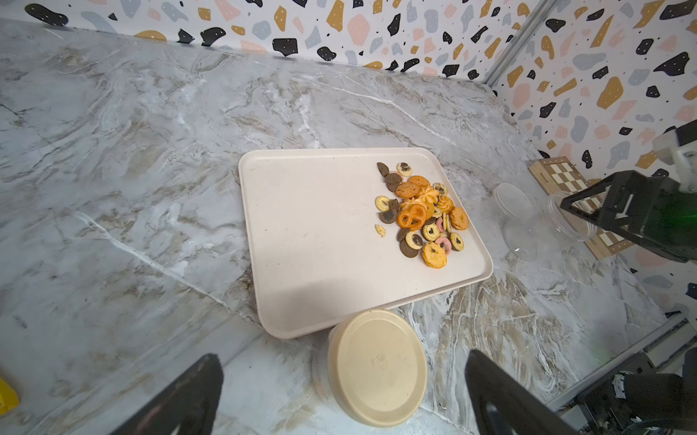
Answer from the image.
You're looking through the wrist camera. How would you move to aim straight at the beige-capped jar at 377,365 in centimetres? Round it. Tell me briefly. Needs 3cm to the right and 9cm down to point at the beige-capped jar at 377,365.
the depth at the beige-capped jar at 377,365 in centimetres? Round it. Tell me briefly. Around 19cm.
